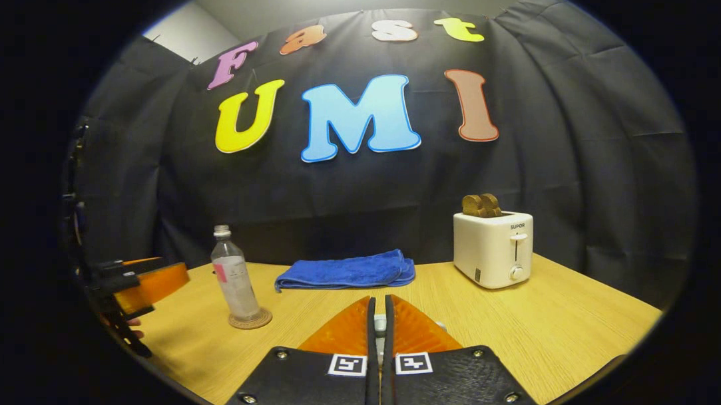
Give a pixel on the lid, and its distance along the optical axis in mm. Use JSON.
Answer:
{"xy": [380, 324], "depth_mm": 99}

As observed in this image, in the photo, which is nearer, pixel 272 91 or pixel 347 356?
pixel 347 356

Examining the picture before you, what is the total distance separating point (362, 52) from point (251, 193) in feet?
2.276

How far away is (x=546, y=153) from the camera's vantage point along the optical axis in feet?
1.544

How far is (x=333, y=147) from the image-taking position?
1.973 feet

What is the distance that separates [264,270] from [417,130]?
0.687 metres

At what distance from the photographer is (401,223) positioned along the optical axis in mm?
590

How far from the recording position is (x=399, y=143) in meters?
0.578

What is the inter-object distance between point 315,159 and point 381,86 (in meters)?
0.338

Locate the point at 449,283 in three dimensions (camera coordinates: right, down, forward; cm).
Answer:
(20.1, 21.4, 42.8)

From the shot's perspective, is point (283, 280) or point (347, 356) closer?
point (347, 356)

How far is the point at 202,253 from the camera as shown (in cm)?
66.2

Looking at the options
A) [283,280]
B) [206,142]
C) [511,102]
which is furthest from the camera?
[206,142]

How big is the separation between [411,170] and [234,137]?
0.622m

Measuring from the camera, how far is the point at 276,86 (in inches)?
24.76

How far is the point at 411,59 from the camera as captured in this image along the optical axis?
0.578 m

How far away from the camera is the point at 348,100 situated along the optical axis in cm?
59.9

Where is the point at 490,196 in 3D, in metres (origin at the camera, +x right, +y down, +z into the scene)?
(0.293, -0.016, 0.416)
